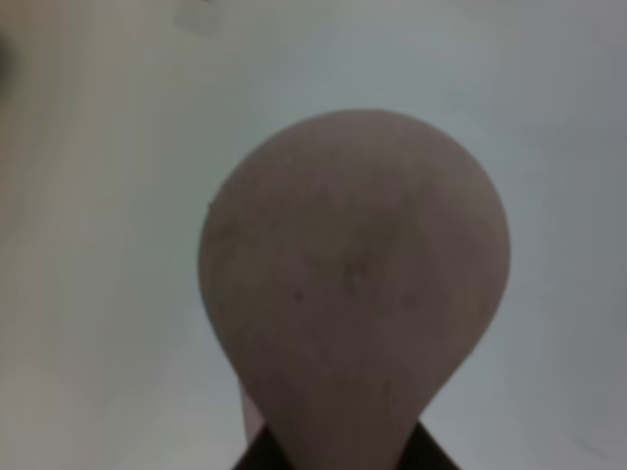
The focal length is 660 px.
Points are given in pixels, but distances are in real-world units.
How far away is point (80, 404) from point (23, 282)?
0.071 m

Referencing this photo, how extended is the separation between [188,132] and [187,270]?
0.072m

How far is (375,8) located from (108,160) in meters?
0.158

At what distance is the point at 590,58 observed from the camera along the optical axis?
319mm

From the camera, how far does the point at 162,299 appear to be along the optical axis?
34.4cm

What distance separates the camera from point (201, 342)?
34.0 cm

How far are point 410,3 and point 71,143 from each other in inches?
7.47

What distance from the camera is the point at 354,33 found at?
33.5 centimetres

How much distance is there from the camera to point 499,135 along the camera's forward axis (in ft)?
1.060

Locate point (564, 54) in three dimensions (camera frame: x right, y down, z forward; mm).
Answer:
(120, -86, 320)

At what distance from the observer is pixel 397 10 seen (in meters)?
0.332

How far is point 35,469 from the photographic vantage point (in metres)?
0.349

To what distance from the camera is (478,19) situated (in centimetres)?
32.7

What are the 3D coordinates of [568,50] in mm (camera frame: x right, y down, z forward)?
(122, -88, 320)

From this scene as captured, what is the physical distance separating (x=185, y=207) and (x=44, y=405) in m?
0.128

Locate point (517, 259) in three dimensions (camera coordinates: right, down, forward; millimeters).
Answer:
(98, 12, 319)

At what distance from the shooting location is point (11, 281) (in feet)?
1.169

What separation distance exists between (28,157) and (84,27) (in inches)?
2.95
